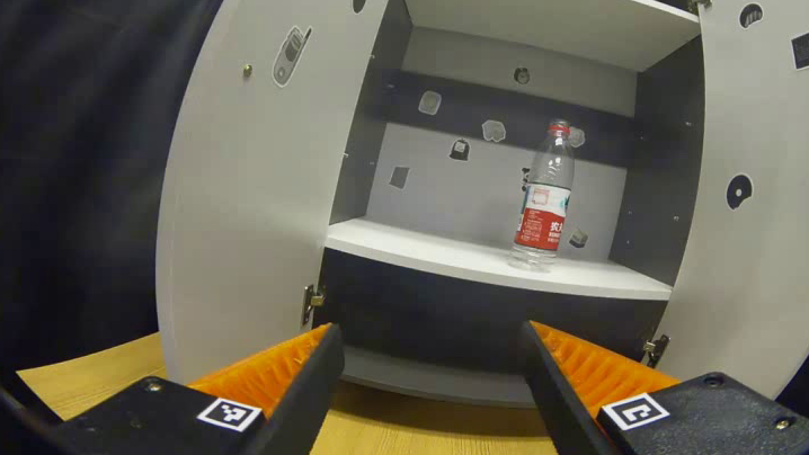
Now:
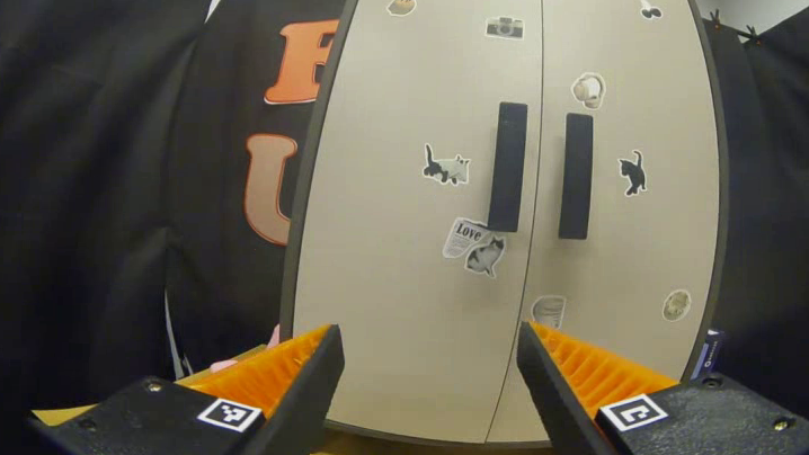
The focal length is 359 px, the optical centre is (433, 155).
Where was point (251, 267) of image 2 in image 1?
hidden
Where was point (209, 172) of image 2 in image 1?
hidden
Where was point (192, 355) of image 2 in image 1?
hidden
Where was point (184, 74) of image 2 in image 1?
[201, 21]
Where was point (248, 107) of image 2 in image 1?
hidden
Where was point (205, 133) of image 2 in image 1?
hidden
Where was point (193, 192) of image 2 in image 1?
hidden
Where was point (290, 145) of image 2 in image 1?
hidden
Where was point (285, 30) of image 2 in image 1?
out of view
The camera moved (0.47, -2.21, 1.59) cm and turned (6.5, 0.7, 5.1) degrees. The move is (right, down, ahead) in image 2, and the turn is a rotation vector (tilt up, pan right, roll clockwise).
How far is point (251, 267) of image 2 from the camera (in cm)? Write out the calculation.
In image 1: hidden, so can't triangulate
Depth ≈ 86.2 cm
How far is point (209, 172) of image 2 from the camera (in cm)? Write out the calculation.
In image 1: hidden, so can't triangulate
Depth ≈ 87.7 cm
